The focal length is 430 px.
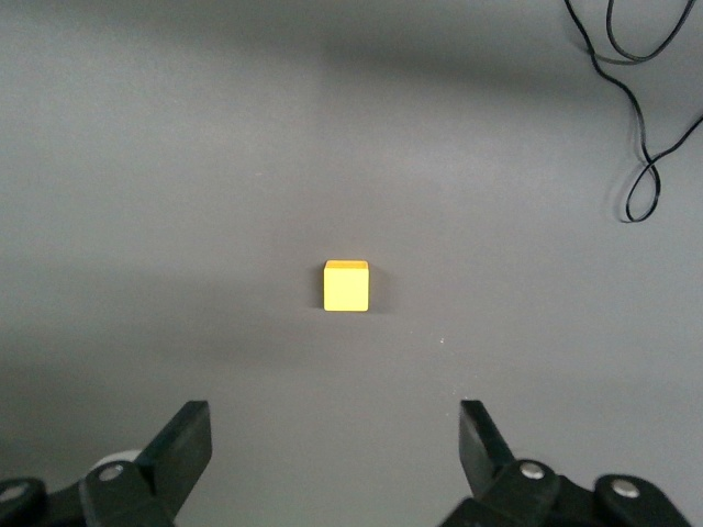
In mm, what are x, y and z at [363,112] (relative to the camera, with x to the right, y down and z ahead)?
(10, -178, 494)

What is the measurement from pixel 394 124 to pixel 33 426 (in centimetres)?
61.4

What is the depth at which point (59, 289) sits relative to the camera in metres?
0.530

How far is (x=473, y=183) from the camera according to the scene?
0.511 meters

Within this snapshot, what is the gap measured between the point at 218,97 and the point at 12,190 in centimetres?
27.5

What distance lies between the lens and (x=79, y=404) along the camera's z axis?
1.833 ft

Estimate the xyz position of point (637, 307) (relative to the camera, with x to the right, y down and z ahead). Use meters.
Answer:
(0.364, 0.055, 0.542)

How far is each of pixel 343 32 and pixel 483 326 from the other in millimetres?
392

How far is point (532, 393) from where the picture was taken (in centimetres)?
56.3

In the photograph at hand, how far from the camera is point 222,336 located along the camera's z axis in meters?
0.544

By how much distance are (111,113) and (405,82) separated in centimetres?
34.4

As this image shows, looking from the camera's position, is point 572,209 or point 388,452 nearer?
point 572,209

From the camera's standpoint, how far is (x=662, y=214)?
51.9cm

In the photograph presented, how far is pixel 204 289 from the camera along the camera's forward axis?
0.532m

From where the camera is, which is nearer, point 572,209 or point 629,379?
point 572,209

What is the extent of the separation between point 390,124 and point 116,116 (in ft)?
1.048

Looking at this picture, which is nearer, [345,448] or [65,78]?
[65,78]

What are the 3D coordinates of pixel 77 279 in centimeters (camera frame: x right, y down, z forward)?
(-34.7, 1.8, 52.8)

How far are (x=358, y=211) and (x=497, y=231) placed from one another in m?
0.172

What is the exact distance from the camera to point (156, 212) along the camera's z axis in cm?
51.3

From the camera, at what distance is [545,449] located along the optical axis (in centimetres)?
57.9
